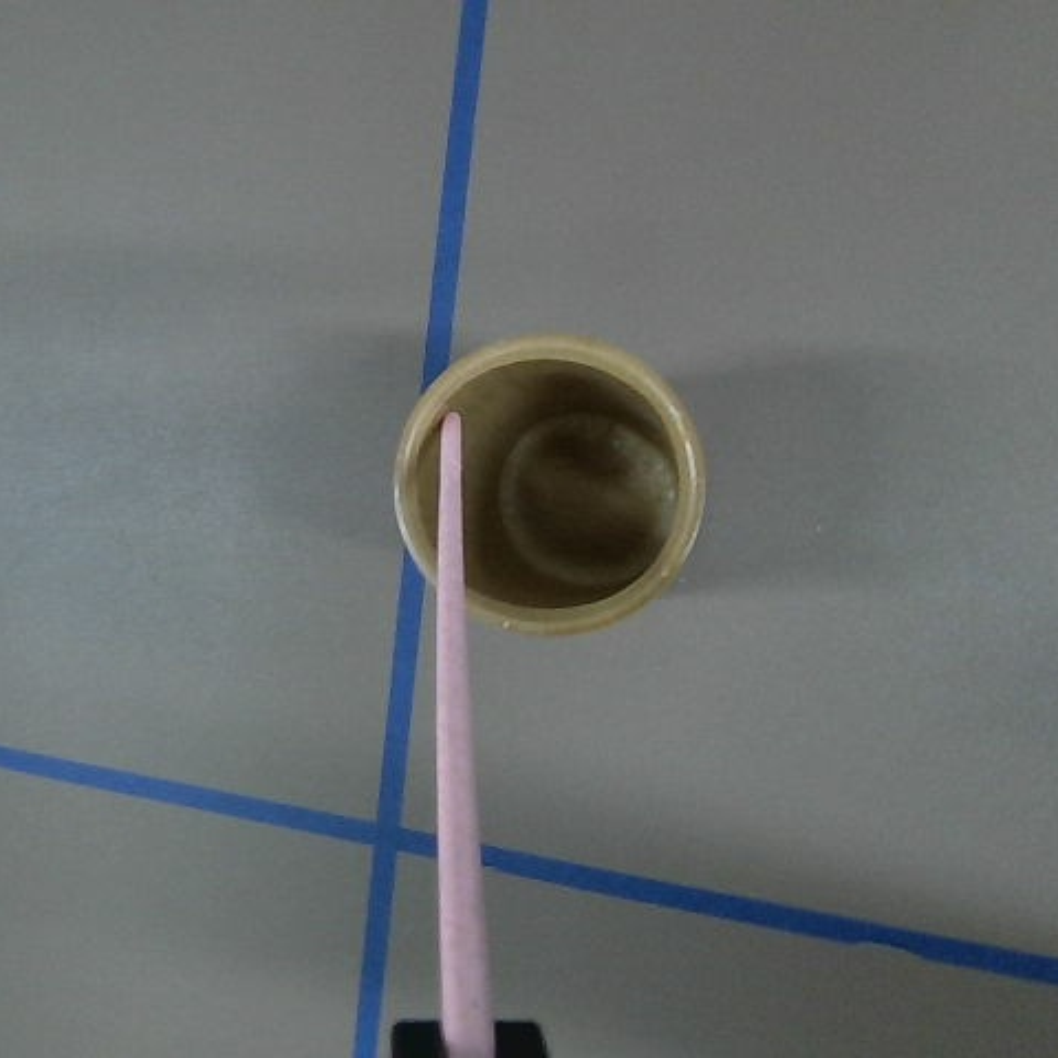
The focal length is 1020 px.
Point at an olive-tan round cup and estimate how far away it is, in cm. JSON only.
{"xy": [583, 450], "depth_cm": 37.9}
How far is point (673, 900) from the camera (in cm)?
39.6
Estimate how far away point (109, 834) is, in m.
0.455
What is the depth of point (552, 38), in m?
0.388
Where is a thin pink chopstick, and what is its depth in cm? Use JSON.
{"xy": [459, 838], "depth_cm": 16.7}
